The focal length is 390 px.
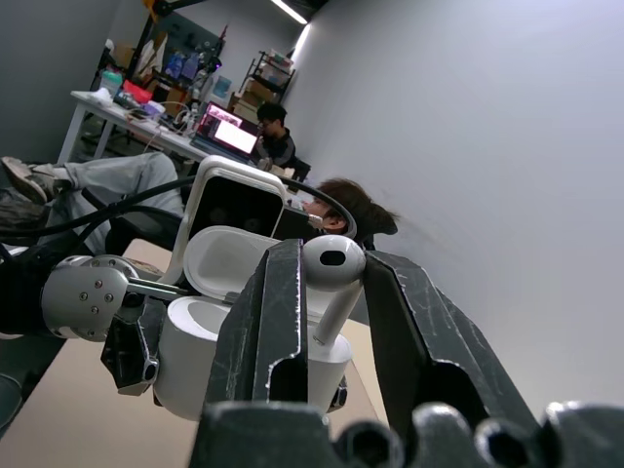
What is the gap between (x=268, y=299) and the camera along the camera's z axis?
68mm

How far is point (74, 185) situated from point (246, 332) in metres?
1.310

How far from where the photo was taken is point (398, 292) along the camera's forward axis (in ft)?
0.240

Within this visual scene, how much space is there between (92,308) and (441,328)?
246 millimetres

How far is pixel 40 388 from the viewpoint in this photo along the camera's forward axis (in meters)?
0.318

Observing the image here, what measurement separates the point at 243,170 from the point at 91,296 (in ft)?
0.475

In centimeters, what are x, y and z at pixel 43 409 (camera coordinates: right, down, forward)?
(-21.1, 14.1, 30.5)

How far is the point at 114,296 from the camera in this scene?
9.59 inches

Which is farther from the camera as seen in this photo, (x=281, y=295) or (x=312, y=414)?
(x=281, y=295)

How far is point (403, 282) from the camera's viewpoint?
76 millimetres

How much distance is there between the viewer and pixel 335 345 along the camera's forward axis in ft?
0.397

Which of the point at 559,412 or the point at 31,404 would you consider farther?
the point at 31,404

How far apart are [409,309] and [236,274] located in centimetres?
12.1

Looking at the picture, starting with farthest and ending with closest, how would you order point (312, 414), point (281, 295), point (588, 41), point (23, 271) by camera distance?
1. point (588, 41)
2. point (23, 271)
3. point (281, 295)
4. point (312, 414)

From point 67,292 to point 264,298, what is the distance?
0.776ft

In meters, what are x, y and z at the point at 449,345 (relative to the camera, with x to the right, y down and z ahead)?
(0.023, 0.018, 0.062)

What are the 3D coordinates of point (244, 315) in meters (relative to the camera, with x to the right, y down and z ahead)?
(-0.011, 0.014, 0.067)

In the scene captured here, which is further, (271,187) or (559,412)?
(271,187)

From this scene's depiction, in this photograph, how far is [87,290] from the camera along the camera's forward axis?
0.248 meters

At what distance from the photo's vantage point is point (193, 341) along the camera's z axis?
0.121 metres

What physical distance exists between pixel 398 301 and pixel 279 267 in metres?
0.024

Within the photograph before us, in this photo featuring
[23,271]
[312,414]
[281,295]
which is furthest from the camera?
[23,271]

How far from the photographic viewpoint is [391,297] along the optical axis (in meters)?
0.075
